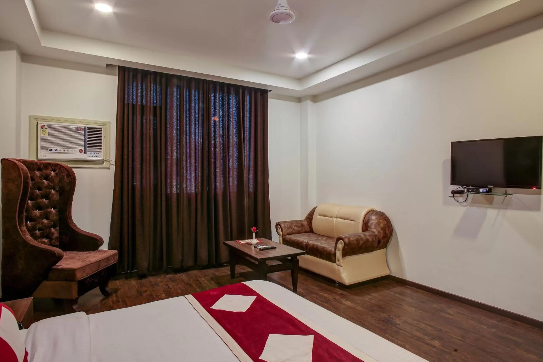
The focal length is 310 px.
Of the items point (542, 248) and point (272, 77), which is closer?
point (542, 248)

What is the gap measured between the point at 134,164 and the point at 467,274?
13.3 ft

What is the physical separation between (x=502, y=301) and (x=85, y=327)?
11.1ft

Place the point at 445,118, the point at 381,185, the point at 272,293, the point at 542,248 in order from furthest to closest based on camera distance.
the point at 381,185 > the point at 445,118 > the point at 542,248 > the point at 272,293

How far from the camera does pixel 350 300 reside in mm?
3233

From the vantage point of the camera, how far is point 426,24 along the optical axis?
3158 millimetres

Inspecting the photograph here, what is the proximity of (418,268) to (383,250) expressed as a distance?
1.46 ft

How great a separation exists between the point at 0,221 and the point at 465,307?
4836mm

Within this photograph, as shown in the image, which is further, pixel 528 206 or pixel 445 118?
pixel 445 118

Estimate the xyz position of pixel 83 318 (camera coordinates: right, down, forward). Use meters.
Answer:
(-0.95, 0.70, 1.57)

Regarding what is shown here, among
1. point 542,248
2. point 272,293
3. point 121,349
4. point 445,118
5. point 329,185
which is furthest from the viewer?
point 329,185

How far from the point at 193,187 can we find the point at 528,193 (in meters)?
3.78

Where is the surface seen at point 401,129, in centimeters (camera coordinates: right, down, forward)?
(164, -65, 388)

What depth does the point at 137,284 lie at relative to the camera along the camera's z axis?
12.3 feet

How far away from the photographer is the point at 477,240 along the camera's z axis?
310 cm

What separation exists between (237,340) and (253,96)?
4.11 m

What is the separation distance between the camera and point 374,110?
13.9 ft

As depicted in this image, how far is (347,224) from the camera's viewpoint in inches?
165

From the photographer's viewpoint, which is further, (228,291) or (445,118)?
(445,118)

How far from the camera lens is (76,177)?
3830mm

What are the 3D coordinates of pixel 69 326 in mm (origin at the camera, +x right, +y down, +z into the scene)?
(-959, 690, 1471)

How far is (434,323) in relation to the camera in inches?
106

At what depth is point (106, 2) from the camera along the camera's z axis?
2.82 metres
